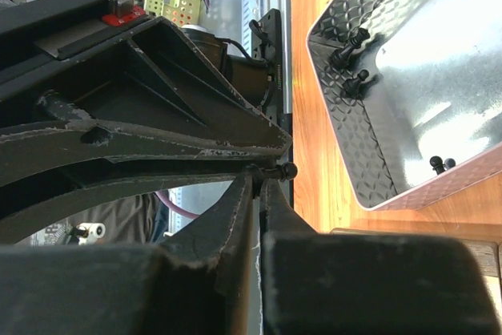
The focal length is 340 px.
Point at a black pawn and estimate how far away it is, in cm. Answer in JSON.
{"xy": [339, 58], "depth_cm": 31.6}
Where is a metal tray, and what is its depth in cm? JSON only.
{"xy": [486, 54], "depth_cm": 21.7}
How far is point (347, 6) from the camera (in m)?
0.288
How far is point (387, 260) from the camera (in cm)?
3.2
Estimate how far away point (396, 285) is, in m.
0.031
